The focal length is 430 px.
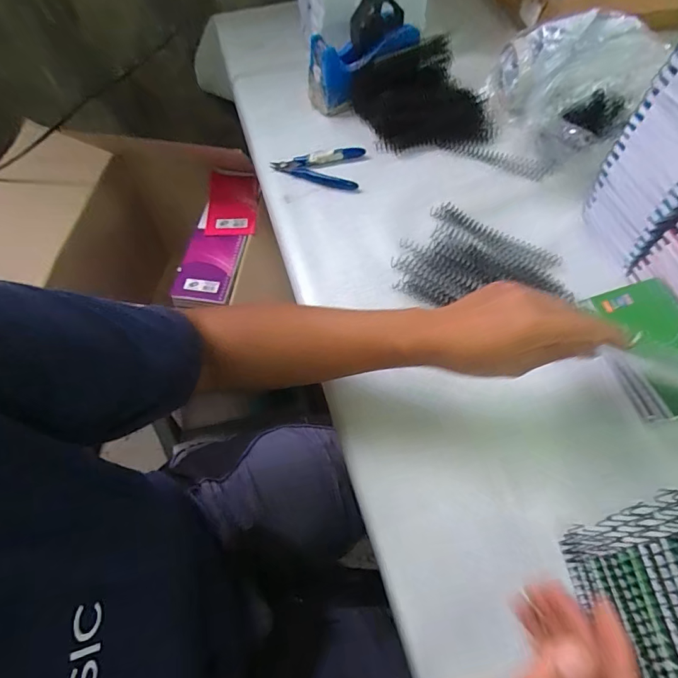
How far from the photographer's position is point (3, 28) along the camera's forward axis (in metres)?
0.744

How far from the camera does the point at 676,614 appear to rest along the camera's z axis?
0.237 meters

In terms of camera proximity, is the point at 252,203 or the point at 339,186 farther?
the point at 252,203

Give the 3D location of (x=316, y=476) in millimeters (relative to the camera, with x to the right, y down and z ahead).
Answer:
(-28, 168, 522)

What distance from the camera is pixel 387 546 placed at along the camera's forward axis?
36.6cm

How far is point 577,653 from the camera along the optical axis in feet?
0.618

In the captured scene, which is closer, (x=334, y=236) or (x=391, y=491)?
(x=391, y=491)

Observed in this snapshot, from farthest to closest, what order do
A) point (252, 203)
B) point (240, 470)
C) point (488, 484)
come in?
point (252, 203)
point (240, 470)
point (488, 484)

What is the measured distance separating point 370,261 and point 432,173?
167 mm

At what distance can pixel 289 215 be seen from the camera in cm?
53.8

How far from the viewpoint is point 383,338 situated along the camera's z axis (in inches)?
13.38

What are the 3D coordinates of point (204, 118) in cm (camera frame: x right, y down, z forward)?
(-30.4, -49.9, 96.2)

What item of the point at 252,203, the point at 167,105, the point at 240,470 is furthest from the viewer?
the point at 167,105

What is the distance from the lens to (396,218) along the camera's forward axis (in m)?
0.524

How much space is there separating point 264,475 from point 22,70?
897 millimetres

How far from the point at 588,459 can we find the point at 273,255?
0.596 meters

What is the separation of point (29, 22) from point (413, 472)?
97.5 centimetres

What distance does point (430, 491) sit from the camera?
381 millimetres

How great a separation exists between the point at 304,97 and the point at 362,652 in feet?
2.667

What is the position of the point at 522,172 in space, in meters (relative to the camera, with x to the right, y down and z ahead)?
(0.241, -0.219, 0.559)

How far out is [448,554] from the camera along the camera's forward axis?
13.95 inches

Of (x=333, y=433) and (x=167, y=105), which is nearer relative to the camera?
(x=333, y=433)

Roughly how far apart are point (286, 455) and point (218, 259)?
31.6cm
